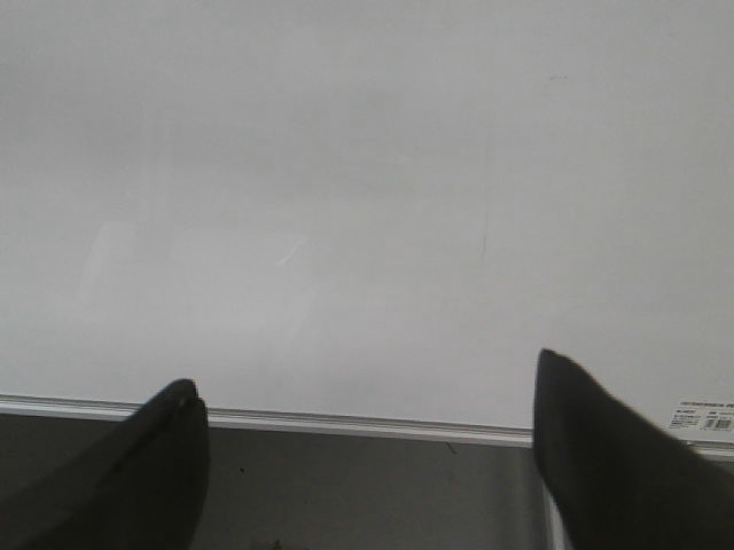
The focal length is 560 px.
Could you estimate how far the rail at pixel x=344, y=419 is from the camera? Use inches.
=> Roughly 15.7 in from the viewpoint.
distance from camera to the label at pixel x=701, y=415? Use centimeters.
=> Close to 39.0 cm.
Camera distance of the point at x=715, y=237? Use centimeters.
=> 32.0 cm or so.
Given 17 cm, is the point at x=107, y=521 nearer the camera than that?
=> yes
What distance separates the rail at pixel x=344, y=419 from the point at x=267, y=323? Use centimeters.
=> They're about 9.4 cm apart.
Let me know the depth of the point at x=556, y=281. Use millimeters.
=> About 337 mm.
